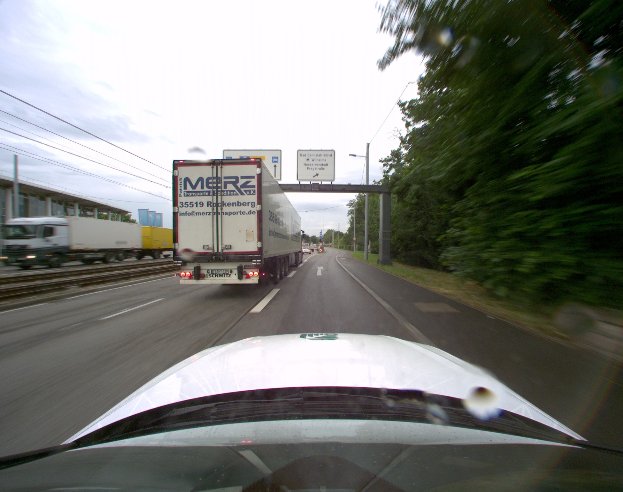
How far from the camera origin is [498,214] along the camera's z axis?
5475 mm

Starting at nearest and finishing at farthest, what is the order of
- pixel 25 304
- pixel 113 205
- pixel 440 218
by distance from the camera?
pixel 25 304, pixel 440 218, pixel 113 205

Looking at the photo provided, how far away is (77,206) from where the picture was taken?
119 ft

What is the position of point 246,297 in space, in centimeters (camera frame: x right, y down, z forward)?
(-204, 154, 682)

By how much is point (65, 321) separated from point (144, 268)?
12606mm

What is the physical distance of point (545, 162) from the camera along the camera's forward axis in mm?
3205

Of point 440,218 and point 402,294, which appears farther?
point 440,218

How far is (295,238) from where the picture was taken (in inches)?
611

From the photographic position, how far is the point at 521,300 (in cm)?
455

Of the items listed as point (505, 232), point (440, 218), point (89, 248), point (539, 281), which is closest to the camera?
point (539, 281)

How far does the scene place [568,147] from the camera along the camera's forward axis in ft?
10.8

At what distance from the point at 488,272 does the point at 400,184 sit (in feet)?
9.84

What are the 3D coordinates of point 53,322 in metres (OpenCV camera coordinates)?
(-5.42, 1.60, 4.81)

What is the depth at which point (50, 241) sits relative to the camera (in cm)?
1696

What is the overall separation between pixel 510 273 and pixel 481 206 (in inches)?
95.5

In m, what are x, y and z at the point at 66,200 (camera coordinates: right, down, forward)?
(-38.23, -6.66, 35.70)

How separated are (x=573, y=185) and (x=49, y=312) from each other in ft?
35.2

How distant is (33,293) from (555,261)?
13731 mm

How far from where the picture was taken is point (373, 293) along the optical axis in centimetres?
697

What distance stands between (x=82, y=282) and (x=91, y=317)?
282 inches

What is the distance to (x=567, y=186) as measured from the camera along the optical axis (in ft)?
12.5

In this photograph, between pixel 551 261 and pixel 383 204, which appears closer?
pixel 551 261

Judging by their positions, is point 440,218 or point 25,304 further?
point 440,218
